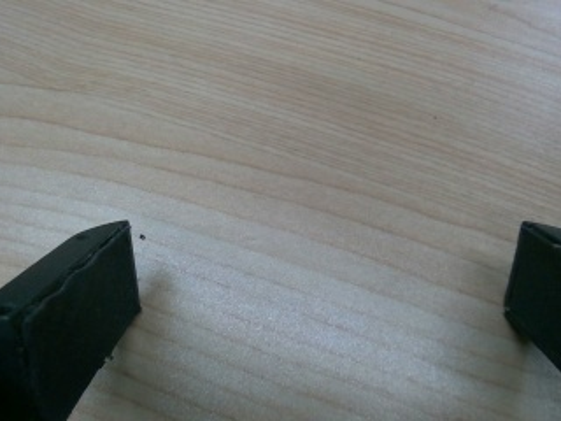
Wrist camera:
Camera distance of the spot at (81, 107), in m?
0.125 m.
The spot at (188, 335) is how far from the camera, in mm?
91 mm.
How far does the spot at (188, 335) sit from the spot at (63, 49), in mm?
114 mm.
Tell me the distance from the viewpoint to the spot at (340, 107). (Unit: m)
0.122 m.
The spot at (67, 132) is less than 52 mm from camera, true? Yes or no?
No.
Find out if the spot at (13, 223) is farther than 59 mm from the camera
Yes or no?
Yes.
